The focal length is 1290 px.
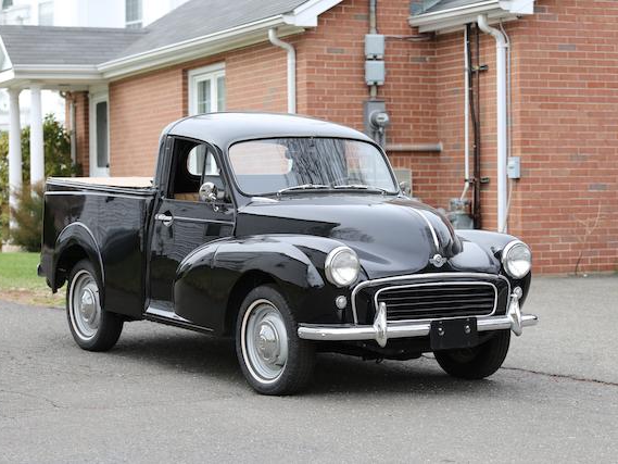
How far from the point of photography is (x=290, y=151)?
29.6 ft

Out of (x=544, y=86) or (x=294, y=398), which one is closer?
(x=294, y=398)

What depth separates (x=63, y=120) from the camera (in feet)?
100

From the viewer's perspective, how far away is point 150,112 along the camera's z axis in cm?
2120

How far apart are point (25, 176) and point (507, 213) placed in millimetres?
11625

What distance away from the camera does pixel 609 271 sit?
53.9 feet

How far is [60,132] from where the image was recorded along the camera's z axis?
81.9 feet

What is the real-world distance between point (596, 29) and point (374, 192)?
27.0 ft

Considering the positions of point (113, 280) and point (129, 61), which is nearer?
point (113, 280)

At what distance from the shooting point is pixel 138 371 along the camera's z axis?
8935mm

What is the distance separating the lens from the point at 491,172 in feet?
53.4

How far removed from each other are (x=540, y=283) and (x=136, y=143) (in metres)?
9.11

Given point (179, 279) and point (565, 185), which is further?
point (565, 185)

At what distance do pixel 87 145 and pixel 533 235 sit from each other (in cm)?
1126

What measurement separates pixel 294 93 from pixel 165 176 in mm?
7987

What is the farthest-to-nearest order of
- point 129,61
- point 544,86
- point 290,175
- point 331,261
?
point 129,61 → point 544,86 → point 290,175 → point 331,261

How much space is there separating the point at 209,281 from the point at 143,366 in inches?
46.4

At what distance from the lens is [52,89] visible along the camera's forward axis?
79.0 feet

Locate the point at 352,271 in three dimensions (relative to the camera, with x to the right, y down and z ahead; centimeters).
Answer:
(26, 23, 755)

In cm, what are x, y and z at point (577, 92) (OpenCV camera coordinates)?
(336, -174, 1612)

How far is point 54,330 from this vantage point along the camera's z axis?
1107cm

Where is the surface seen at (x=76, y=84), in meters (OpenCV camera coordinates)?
(-4.26, -2.71, 23.53)

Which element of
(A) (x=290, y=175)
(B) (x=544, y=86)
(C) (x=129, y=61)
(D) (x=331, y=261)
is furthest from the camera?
(C) (x=129, y=61)
